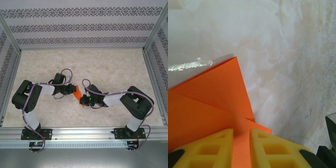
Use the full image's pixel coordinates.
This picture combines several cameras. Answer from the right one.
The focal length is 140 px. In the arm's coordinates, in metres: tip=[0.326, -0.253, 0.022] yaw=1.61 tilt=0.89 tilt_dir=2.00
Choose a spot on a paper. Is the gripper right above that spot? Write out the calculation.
Paper: at (183, 112)
Going straight down, the gripper lands at: (240, 134)
Gap right in the image ≈ -0.037 m
Gap up in the image ≈ 0.025 m
Image right, in the arm's axes = (cos(yaw), sin(yaw)) = (cos(1.61), sin(1.61)) = (-0.039, 0.999)
Image up, in the arm's axes = (-sin(yaw), cos(yaw)) = (-0.999, -0.039)
Move = gap right * image right + gap up * image up = -0.037 * (-0.039, 0.999) + 0.025 * (-0.999, -0.039) = (-0.024, -0.038) m
New position = tip + move = (0.326, -0.253) + (-0.024, -0.038) = (0.302, -0.291) m
Distance to move = sqrt((-0.024)^2 + (-0.038)^2) = 0.045 m
Lined up (within 0.02 m)? 0.045 >= 0.02, so no
